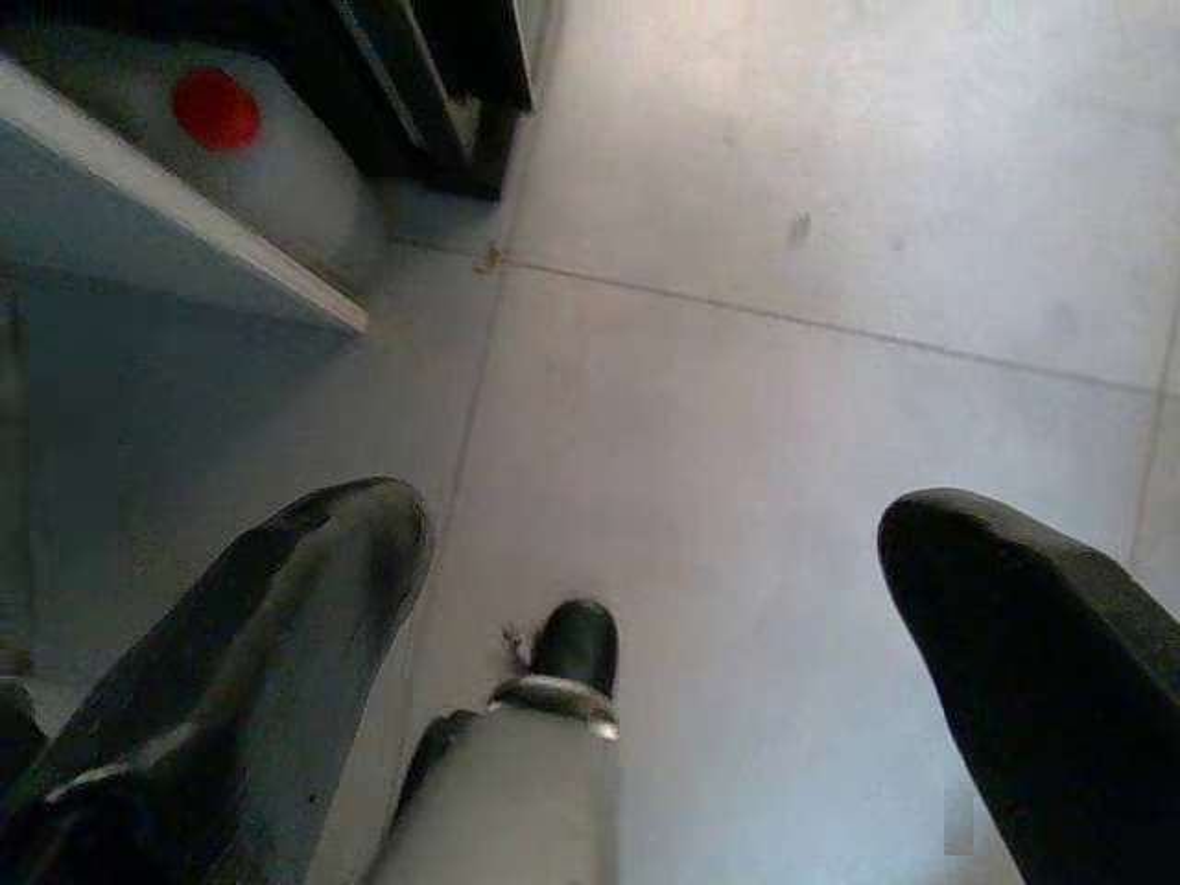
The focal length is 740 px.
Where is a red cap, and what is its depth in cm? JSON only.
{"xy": [214, 109], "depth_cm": 40.5}
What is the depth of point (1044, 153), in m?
0.623
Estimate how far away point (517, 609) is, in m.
0.615
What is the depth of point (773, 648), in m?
0.613
